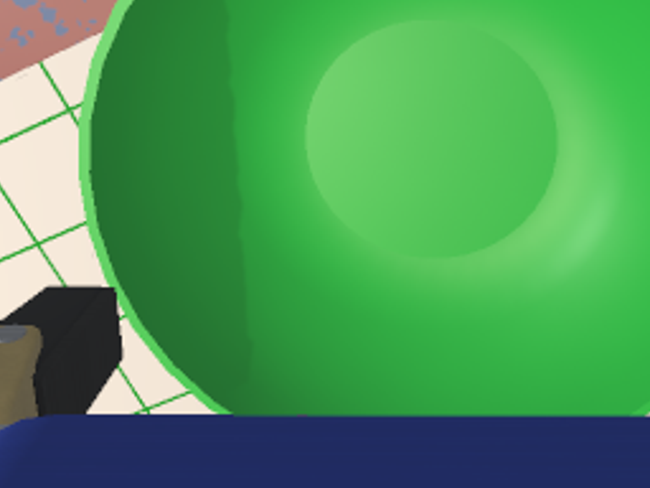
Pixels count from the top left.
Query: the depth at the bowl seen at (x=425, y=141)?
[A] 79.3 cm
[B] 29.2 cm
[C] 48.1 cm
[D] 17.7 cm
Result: B
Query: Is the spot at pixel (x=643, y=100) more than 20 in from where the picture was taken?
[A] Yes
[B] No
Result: B
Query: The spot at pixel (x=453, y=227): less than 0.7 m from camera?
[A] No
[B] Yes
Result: B
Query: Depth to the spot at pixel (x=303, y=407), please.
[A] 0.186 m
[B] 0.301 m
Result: B
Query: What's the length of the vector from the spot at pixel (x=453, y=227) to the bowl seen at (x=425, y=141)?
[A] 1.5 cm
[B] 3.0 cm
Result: B
